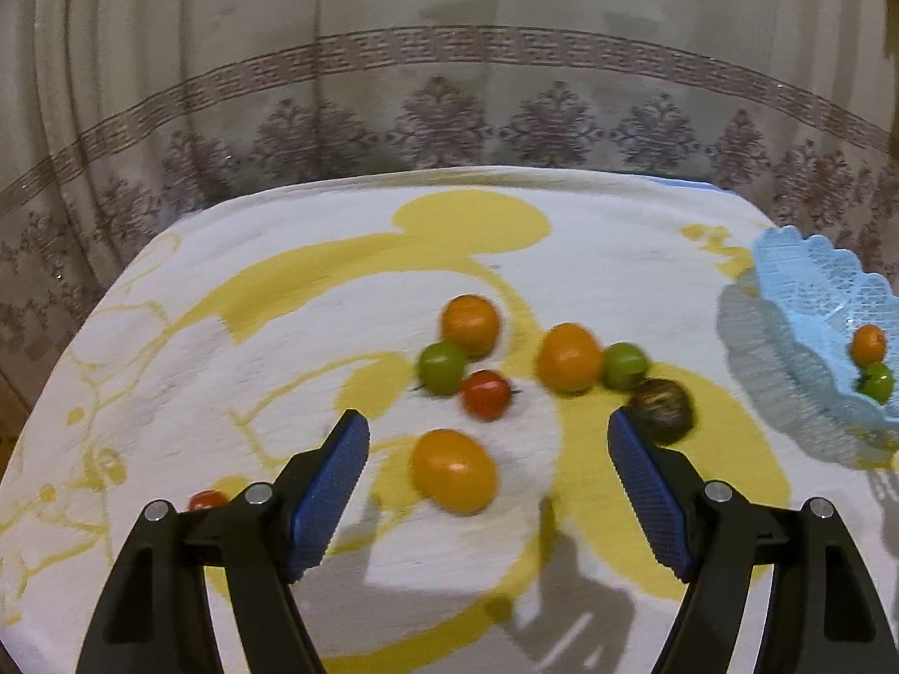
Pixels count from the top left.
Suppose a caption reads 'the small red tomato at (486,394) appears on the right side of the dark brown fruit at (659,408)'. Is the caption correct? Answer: no
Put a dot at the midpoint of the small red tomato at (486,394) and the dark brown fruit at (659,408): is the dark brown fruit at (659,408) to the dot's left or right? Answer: right
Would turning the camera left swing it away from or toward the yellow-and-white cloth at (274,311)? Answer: toward
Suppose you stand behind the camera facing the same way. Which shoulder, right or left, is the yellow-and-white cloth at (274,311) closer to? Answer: left
